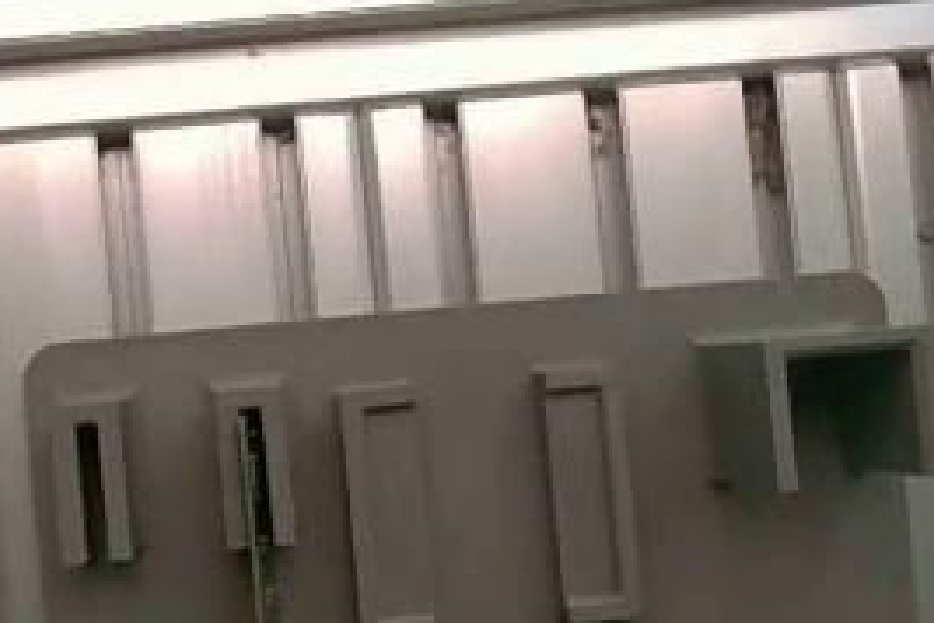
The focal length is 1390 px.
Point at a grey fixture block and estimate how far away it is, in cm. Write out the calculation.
Location: (848, 393)
Edge pixels: (707, 417), (923, 399)
Apparent size = √((923 - 707)² + (417 - 399)²) = 217 px
Physical size ≈ 4.7 cm
Distance = focal length · physical size / apparent size = 1390 · 4.7 / 217 = 30.1 cm
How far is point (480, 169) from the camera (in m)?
0.34
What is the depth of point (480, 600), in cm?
32.7
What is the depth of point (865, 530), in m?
0.33
